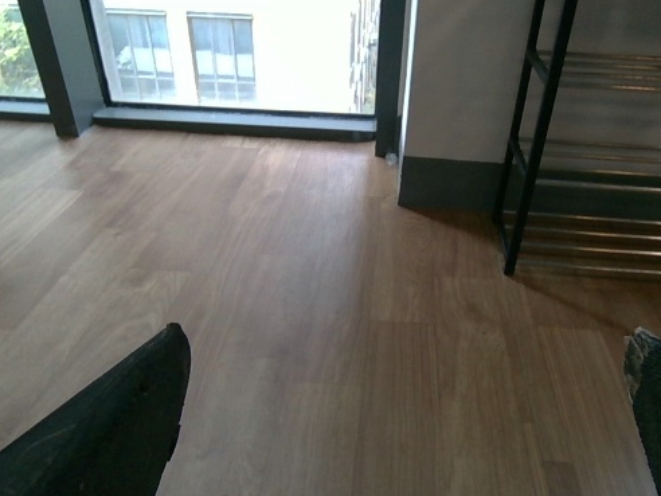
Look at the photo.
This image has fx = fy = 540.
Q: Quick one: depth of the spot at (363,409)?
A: 702 millimeters
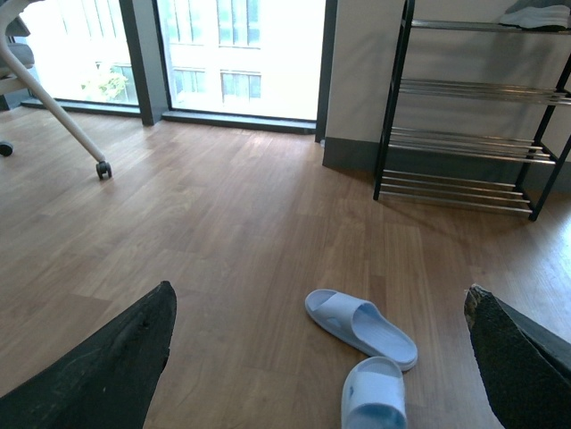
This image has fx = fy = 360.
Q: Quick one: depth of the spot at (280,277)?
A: 834 millimeters
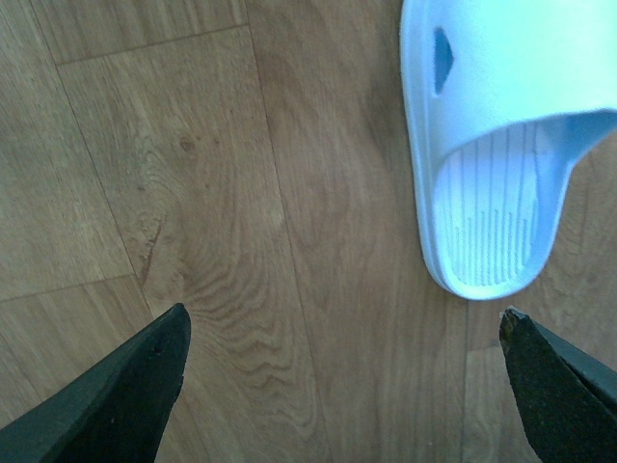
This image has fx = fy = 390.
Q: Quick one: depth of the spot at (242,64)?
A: 212 millimeters
